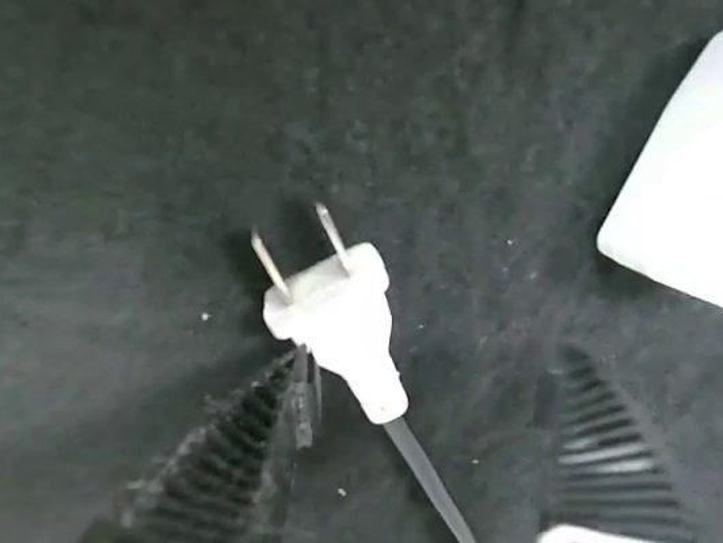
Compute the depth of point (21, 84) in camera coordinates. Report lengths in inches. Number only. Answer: 3.7
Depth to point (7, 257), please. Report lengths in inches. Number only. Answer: 4.0
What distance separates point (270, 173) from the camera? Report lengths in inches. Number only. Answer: 4.3
